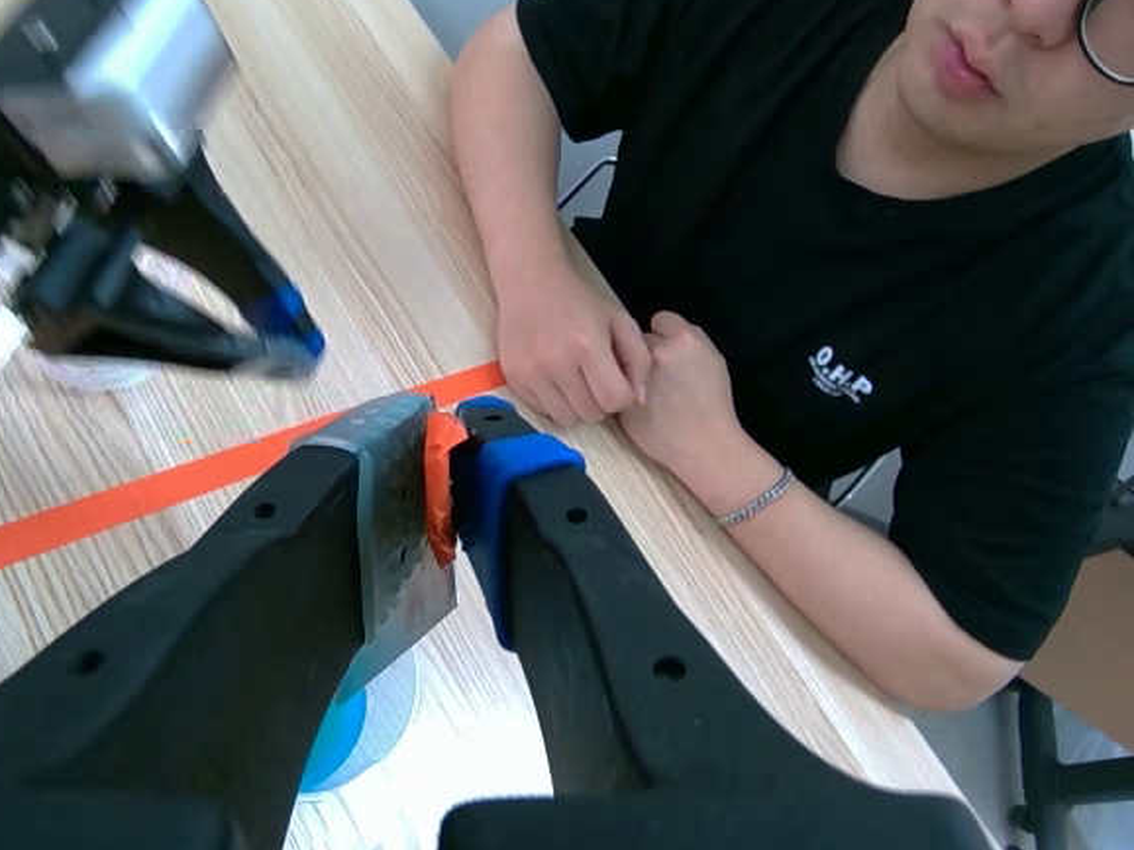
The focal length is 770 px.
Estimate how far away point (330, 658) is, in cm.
10.0
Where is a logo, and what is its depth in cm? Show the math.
Location: (834, 377)
Endpoints: (812, 357), (863, 400)
Size in the image = sqrt((863 - 812)^2 + (400 - 357)^2) = 67 px
Actual size: about 5.0 cm
Depth = focal length * actual size / size in the image = 770 * 5.0 / 67 = 57.5 cm
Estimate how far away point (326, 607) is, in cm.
9.7
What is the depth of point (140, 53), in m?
0.156
